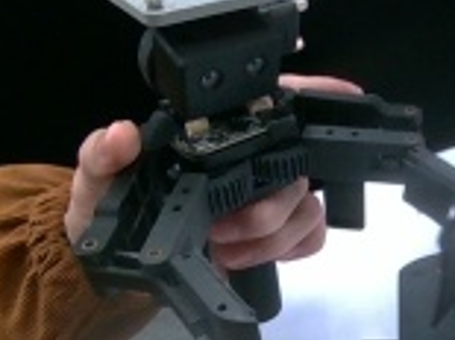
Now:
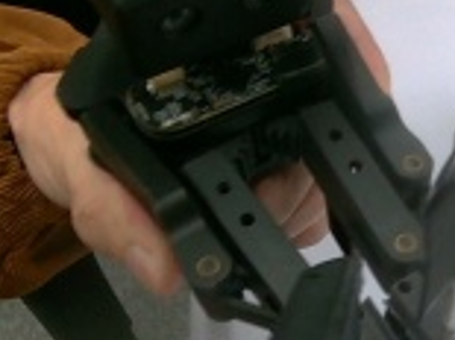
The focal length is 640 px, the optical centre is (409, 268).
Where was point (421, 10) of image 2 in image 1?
hidden
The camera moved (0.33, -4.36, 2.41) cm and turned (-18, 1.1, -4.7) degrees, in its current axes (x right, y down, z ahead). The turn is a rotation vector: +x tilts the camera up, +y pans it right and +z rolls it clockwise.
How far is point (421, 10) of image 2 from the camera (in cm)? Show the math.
In image 1: hidden, so can't triangulate
Estimated depth ≈ 44.8 cm
